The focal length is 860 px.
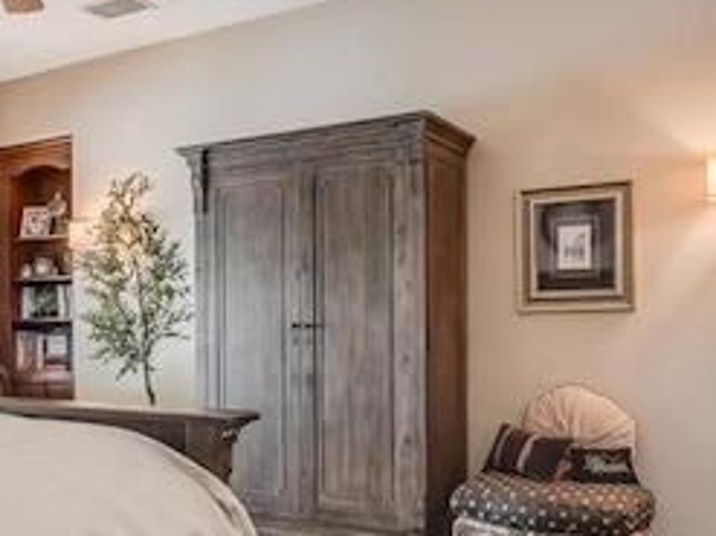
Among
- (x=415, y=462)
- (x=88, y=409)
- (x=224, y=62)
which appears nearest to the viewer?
(x=88, y=409)

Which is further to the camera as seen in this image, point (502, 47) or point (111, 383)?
point (111, 383)

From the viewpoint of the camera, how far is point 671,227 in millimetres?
4067

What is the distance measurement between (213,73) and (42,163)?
1.64m

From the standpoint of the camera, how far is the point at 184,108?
5.37 metres

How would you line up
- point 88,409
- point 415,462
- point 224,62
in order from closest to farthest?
point 88,409, point 415,462, point 224,62

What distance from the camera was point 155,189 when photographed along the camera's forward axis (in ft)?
17.8

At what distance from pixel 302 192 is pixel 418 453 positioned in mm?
1410

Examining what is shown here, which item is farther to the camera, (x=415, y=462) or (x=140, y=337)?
(x=140, y=337)

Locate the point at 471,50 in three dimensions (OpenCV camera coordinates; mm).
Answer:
(550, -1086, 4556)

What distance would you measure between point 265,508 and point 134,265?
1.86 m

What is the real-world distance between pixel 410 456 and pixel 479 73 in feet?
6.47

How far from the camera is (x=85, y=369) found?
18.5ft

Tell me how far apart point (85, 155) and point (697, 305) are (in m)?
3.89

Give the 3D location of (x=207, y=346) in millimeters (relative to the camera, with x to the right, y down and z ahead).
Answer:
(-832, 434, 4569)

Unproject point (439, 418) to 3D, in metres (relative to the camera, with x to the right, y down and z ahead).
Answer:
(0.37, 0.73, 4.06)

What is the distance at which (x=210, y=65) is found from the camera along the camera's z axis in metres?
5.30

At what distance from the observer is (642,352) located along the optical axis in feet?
13.4

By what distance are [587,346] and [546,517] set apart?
38.6 inches

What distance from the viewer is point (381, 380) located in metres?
4.05

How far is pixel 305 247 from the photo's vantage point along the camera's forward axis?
14.1 feet

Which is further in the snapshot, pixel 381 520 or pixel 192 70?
pixel 192 70

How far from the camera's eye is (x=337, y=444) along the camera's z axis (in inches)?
162
